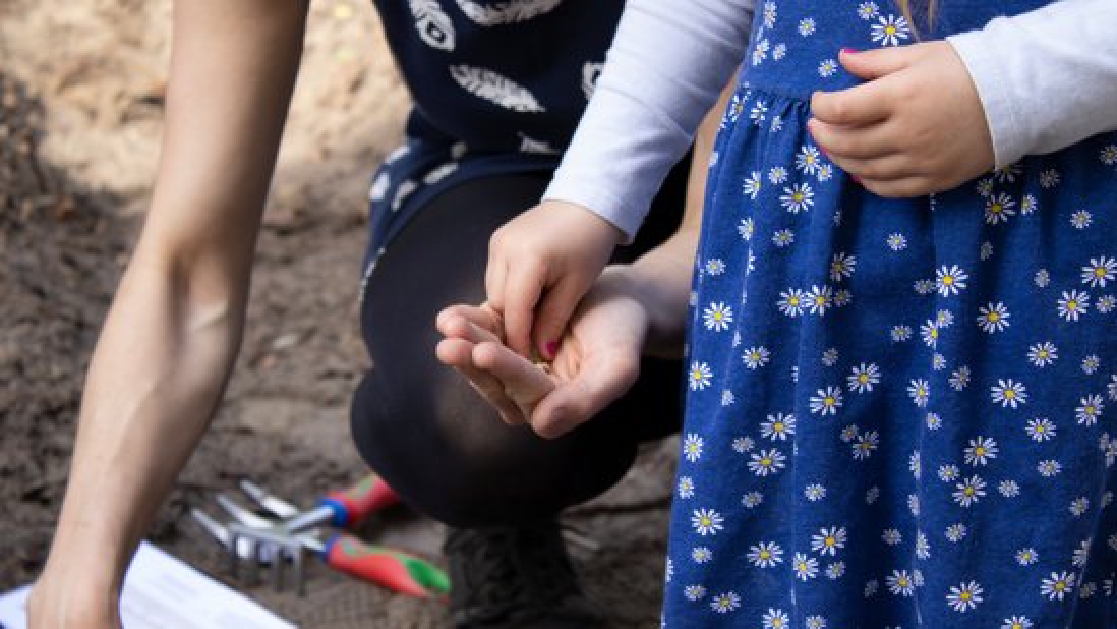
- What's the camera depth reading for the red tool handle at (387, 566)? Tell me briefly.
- 1.96 m.
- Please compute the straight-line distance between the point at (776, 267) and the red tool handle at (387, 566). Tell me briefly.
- They're about 0.72 m apart.
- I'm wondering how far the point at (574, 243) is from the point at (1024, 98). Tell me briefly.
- Looks like 0.31 m.
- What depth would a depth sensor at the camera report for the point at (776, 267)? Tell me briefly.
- Looks like 1.34 m.
